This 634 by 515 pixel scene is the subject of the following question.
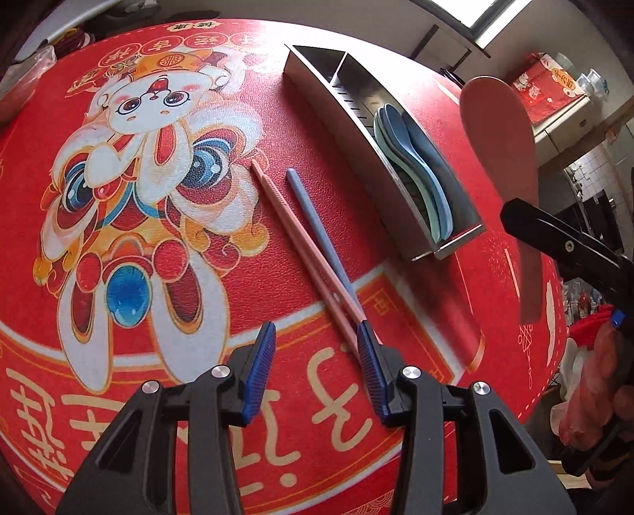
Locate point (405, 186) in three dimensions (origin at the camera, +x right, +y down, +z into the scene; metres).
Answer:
(0.090, -0.076, 0.222)

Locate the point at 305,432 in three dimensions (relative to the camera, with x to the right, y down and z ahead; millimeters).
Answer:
(-6, 105, 126)

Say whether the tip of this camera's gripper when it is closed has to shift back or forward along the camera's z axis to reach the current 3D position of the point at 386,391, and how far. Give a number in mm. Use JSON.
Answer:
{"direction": "back", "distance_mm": 60}

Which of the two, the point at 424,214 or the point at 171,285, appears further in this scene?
the point at 424,214

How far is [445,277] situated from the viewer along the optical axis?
20.4 centimetres

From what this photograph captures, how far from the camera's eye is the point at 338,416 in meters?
0.136

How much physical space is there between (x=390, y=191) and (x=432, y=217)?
5.8cm

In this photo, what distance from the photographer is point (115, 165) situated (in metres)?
0.134

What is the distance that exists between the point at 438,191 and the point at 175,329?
0.227 metres

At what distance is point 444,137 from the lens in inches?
11.85

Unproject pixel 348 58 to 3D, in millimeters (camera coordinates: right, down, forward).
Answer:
(44, -268, 232)

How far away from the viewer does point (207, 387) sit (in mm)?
67

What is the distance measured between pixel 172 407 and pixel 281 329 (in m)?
0.087

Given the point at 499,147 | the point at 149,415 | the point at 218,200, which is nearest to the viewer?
the point at 149,415

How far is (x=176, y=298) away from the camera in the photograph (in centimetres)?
12.8

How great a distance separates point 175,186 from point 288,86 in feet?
0.579

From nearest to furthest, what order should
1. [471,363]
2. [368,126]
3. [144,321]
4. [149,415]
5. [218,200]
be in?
[149,415], [144,321], [218,200], [471,363], [368,126]

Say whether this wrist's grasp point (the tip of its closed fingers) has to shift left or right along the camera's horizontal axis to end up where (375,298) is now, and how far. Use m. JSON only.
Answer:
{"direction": "right", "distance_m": 0.044}

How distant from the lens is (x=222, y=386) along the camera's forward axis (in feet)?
0.228

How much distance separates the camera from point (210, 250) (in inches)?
5.64

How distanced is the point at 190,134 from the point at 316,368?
20.3 cm

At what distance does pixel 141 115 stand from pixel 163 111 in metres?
0.024

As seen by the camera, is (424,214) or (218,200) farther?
(424,214)

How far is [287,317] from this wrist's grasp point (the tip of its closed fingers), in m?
0.023

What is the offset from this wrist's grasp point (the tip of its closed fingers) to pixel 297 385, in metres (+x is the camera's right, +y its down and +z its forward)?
(-0.010, 0.039, 0.005)

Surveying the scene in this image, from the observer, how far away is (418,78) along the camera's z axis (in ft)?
1.229

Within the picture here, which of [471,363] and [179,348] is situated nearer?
[179,348]
